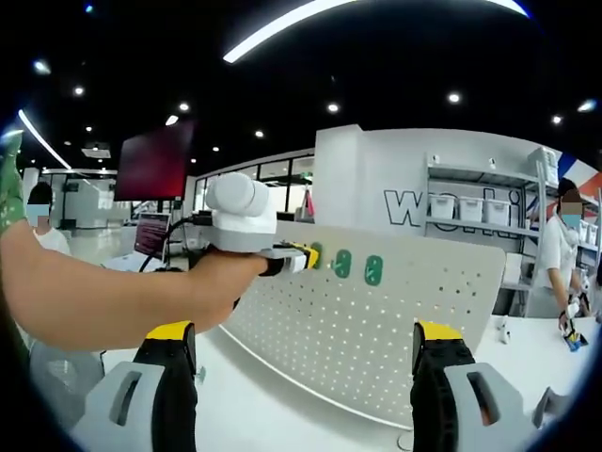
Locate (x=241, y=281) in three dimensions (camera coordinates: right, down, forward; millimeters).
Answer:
(-62, 47, 185)

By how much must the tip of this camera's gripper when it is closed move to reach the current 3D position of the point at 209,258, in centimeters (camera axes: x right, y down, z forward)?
(-10.3, -3.1, 4.8)

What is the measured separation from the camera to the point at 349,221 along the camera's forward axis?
104.20 inches

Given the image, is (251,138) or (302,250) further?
(251,138)

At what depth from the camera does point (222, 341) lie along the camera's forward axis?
500 millimetres

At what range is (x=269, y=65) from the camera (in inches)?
75.41

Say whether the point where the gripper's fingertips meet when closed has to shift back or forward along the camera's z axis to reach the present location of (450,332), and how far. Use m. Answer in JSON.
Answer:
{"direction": "back", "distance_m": 0.054}

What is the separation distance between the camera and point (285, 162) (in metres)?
4.251

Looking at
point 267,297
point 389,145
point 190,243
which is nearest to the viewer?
point 267,297

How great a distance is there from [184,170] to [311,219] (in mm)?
2325

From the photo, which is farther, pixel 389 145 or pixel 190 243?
pixel 190 243

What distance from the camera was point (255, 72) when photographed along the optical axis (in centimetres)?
204.5

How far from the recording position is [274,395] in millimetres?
327

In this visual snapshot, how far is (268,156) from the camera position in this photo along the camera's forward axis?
4.557 meters

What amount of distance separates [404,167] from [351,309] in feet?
8.690

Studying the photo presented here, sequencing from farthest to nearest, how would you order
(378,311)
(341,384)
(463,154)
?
1. (463,154)
2. (341,384)
3. (378,311)

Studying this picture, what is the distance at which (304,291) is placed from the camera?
1.161 feet

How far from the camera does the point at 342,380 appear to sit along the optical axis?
0.300 metres

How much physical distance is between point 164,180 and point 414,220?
102.92 inches

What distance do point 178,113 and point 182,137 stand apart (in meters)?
3.046

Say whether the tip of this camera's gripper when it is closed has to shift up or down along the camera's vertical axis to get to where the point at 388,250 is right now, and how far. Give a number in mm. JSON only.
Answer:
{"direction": "up", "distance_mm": 32}

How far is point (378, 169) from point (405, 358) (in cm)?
275.9

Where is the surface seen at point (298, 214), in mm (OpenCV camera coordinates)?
(-81, -281, 2962)

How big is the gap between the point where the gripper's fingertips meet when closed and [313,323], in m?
0.241

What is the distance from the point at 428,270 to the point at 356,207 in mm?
2527

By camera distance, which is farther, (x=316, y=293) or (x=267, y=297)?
(x=267, y=297)

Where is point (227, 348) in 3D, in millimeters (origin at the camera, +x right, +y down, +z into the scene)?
(-220, 332, 470)
